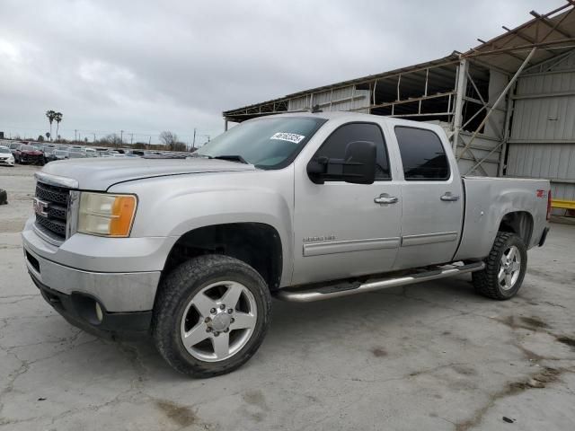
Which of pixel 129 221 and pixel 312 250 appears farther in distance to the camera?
pixel 312 250

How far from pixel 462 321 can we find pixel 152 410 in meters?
3.08

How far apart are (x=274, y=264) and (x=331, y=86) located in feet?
55.5

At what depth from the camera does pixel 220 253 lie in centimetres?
335

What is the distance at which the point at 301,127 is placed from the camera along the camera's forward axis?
371cm

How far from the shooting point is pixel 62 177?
117 inches

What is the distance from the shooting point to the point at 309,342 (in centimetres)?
374

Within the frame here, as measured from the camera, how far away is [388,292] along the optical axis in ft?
17.5

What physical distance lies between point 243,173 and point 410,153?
1.82m

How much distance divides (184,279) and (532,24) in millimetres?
13475

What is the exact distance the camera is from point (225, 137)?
4.36 metres

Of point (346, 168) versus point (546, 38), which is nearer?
point (346, 168)

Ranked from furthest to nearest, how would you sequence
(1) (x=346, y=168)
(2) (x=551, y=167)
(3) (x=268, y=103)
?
(3) (x=268, y=103) > (2) (x=551, y=167) > (1) (x=346, y=168)

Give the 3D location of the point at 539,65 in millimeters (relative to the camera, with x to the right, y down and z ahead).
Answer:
(8733, -5215, 15883)

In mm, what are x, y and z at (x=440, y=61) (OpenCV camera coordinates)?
(4799, -4827, 14359)

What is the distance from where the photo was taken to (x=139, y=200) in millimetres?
2645

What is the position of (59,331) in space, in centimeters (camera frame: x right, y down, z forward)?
(-184, 94, 371)

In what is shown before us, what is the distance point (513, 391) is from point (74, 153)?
3602 cm

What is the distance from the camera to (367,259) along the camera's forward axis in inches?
149

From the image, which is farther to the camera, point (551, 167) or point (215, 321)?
point (551, 167)

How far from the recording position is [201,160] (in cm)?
359

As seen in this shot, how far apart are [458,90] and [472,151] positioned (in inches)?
99.5

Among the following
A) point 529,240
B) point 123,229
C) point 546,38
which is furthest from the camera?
point 546,38
